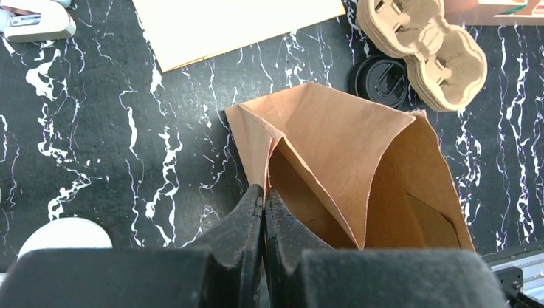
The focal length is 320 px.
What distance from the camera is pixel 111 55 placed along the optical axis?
37.7 centimetres

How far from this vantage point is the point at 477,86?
0.46m

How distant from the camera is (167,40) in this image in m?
0.39

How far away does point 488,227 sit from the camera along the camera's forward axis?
563 millimetres

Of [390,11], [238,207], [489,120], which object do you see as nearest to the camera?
[238,207]

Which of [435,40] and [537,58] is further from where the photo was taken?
[537,58]

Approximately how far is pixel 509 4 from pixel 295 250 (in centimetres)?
53.7

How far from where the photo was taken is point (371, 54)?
47.6 centimetres

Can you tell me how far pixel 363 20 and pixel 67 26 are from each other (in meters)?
0.35

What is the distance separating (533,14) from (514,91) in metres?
0.12

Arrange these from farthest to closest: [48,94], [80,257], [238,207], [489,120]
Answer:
[489,120] → [48,94] → [238,207] → [80,257]

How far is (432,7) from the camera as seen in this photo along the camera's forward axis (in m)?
0.43

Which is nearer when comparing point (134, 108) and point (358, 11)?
point (134, 108)

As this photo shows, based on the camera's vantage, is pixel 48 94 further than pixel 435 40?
No

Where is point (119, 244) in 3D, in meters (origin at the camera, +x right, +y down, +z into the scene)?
(-0.190, 0.113, 0.393)

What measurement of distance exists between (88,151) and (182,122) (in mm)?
115

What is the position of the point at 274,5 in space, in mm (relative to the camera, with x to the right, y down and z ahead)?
(4, -197, 423)

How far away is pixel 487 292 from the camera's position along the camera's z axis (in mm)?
31

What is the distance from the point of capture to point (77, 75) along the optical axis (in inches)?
14.50

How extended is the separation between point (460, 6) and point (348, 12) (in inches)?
6.06

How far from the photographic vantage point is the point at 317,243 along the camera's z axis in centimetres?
8.2

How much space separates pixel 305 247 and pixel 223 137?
0.35 meters

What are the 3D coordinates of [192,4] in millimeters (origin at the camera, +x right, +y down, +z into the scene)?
(-99, -185, 392)
